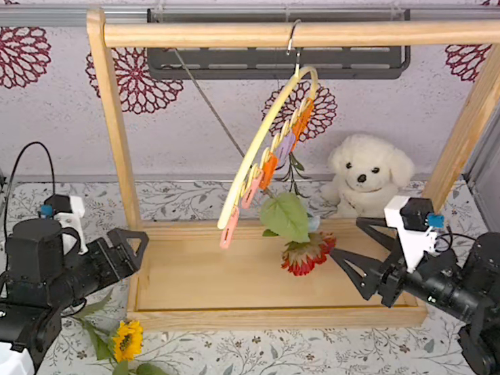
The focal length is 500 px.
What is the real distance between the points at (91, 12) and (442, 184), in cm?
58.5
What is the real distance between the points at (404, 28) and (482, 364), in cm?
40.5
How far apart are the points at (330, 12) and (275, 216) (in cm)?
41.1
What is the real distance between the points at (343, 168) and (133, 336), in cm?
53.8
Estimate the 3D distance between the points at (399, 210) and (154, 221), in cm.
66.9
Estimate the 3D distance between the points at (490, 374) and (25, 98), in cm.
100.7
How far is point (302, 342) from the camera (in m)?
0.964
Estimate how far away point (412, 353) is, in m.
0.948
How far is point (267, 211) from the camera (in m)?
0.816
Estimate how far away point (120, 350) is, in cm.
90.3
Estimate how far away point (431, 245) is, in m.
0.603
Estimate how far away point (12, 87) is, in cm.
108.9
